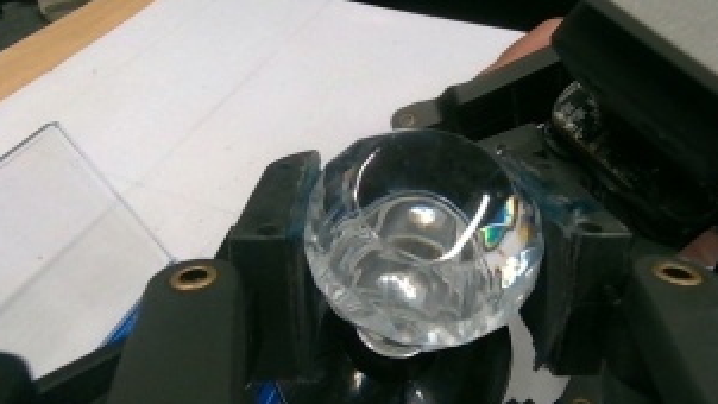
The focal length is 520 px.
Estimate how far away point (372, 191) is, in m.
0.093
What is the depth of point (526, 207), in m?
0.091
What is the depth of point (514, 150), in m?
0.147
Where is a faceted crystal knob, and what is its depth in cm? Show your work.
Pixel: (422, 229)
Edges: (310, 263), (536, 215)
Size in pixels = sqrt((536 - 310)**2 + (263 - 215)**2) = 231 px
Actual size ~ 4.0 cm
Distance from the camera = focal length * actual size / size in pixels = 520 * 4.0 / 231 = 9.0 cm
